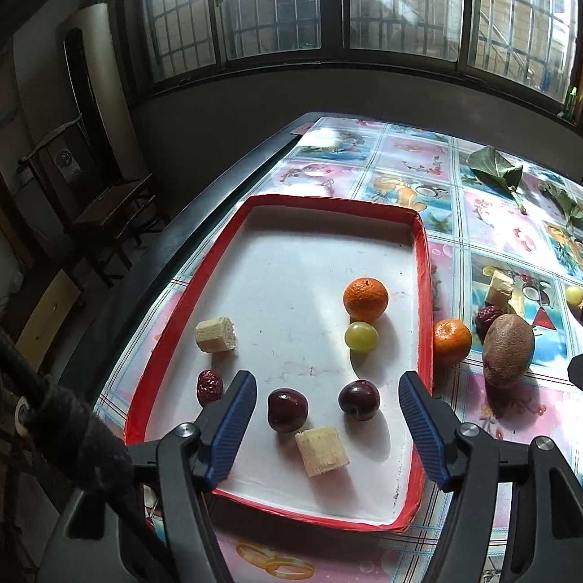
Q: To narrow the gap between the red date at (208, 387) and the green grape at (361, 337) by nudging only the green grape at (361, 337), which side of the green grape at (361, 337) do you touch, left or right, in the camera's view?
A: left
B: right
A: B
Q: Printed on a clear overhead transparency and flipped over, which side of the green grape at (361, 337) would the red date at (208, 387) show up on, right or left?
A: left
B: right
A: B
